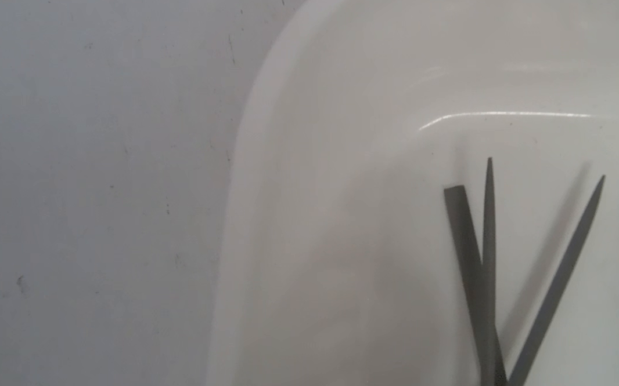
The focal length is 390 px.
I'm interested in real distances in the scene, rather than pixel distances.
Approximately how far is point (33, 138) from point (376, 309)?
0.142m

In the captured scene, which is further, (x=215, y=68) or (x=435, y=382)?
(x=215, y=68)

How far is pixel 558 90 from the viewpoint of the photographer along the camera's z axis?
117 mm

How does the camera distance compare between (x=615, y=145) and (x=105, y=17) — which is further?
(x=105, y=17)

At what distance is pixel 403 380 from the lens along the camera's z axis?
12.2cm

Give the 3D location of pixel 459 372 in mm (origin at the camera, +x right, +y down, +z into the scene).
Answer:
(48, 54, 118)

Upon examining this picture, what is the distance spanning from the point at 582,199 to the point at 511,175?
0.080 feet

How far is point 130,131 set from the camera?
0.165 metres

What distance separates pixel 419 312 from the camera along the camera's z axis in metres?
0.123

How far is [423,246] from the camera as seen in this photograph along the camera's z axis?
0.125m

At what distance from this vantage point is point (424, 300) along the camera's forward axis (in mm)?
123

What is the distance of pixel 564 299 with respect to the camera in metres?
0.111

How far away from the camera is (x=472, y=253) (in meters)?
0.120

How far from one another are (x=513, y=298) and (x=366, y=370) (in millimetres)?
52

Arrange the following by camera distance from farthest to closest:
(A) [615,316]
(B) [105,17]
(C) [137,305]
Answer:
(B) [105,17] → (C) [137,305] → (A) [615,316]

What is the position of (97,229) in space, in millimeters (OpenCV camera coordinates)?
(-72, 13, 163)

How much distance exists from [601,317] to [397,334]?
6.6cm

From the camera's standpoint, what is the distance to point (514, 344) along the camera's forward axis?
11.4 centimetres

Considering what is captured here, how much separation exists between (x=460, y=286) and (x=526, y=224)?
30mm

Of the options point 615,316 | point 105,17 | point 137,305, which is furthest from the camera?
point 105,17

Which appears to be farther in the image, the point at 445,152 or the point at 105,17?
the point at 105,17

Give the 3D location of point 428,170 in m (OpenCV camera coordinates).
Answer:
(0.041, -0.007, 0.127)

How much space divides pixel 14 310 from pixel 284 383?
0.330ft
